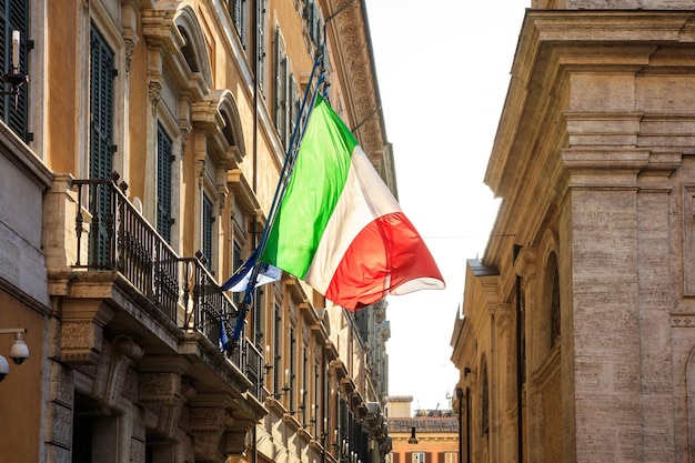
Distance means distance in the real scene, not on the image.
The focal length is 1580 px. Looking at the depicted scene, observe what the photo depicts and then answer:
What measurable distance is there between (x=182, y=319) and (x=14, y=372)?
6.73 m

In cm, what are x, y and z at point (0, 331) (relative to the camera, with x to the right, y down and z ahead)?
(-276, 80, 1259)

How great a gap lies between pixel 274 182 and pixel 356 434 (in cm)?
2382

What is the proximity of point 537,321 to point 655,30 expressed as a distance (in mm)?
8602

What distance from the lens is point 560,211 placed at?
2400 centimetres

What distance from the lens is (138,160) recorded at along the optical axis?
18.2 metres

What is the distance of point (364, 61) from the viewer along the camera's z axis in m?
50.9

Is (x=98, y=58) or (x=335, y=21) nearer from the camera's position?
(x=98, y=58)

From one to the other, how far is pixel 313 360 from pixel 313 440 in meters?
1.96

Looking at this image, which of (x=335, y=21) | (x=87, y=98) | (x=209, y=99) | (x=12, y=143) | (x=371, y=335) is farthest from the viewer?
(x=371, y=335)

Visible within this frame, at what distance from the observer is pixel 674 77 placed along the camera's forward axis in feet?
74.3

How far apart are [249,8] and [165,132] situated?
8.03 metres

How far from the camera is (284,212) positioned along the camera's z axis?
58.6 ft

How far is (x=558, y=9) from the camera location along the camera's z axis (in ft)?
74.7

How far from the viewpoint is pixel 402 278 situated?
1761cm

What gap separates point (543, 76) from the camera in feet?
77.7

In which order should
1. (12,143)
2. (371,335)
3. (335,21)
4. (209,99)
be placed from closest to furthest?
(12,143)
(209,99)
(335,21)
(371,335)

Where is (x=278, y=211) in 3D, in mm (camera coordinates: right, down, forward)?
(-787, -227, 17922)

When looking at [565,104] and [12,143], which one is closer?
[12,143]

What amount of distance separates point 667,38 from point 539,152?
5216mm

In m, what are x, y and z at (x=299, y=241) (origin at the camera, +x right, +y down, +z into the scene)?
(-0.54, 0.11, 17.80)

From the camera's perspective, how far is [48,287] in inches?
550

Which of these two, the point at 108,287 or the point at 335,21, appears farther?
the point at 335,21
